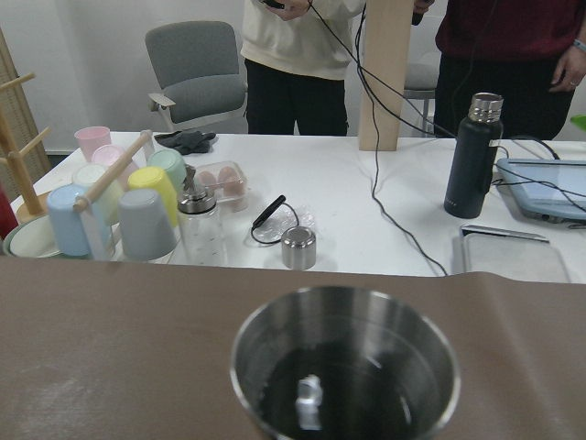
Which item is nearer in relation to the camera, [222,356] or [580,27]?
[222,356]

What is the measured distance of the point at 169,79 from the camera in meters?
1.95

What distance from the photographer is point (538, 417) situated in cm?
36.4

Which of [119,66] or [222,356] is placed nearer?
[222,356]

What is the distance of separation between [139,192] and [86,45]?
2.02 metres

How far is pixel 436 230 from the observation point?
0.78 m

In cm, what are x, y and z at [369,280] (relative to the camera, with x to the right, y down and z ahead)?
(9.1, 6.9, 51.2)

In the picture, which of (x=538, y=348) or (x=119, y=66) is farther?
(x=119, y=66)

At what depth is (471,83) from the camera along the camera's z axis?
1.39 m

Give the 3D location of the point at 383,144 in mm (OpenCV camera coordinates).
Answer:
(222, -194, 1057)

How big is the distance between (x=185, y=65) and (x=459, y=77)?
1221 millimetres

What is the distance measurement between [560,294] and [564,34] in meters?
1.08

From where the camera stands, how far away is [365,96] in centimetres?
100.5

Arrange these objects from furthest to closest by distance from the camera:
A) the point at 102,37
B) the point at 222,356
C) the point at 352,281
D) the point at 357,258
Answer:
the point at 102,37
the point at 357,258
the point at 352,281
the point at 222,356

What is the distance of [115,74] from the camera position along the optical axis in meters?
2.28

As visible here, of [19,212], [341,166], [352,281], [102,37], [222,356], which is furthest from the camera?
[102,37]

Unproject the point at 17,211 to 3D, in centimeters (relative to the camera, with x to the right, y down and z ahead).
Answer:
(-52.2, -2.1, 80.4)

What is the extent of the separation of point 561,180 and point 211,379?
2.692 feet

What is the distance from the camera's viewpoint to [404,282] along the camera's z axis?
0.51 metres

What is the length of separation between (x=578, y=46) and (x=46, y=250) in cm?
143.5

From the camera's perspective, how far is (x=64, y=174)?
3.198 feet

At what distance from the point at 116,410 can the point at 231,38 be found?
1995 mm

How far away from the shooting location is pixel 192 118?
6.859 ft
